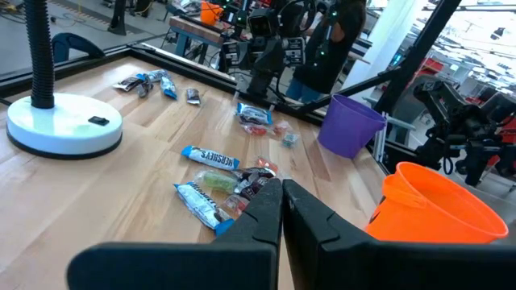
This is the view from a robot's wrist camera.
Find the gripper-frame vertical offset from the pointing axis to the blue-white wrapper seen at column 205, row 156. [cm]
down: 9.9

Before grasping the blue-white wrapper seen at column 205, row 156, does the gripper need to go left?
Yes

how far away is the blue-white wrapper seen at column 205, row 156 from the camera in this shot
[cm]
41.2

